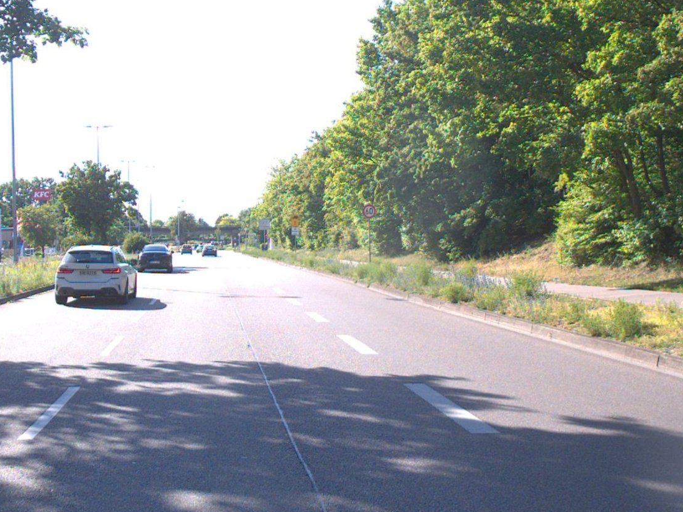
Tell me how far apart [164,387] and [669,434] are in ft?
16.8

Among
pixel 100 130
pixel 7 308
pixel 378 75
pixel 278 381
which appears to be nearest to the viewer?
pixel 278 381

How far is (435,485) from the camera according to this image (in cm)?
650

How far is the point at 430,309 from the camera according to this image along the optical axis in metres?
23.8

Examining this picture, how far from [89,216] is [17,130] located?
24.2 meters

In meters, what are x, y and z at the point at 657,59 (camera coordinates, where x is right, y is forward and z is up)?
(5.89, 19.07, 3.51)

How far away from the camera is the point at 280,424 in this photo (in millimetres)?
8543

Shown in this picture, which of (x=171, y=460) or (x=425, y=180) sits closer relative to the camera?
(x=171, y=460)

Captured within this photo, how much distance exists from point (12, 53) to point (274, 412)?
11822mm

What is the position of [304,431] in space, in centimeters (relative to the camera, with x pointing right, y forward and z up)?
(-30, 821, -137)

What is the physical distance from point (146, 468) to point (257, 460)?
0.83 metres

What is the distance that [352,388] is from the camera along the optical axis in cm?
1076

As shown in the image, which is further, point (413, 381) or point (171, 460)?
point (413, 381)

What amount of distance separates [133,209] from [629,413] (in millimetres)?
65373

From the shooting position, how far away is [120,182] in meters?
70.3

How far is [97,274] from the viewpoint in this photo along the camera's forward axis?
23.9 meters

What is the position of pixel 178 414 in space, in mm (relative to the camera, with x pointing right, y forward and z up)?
(-1477, 9029, -1370)

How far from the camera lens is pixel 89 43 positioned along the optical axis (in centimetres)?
1841

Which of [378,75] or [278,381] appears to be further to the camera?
[378,75]

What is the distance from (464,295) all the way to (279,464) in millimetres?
17331

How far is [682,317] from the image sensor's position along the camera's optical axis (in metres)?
15.1

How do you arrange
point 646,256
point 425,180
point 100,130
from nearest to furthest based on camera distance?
point 646,256, point 425,180, point 100,130

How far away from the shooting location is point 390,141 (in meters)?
49.1
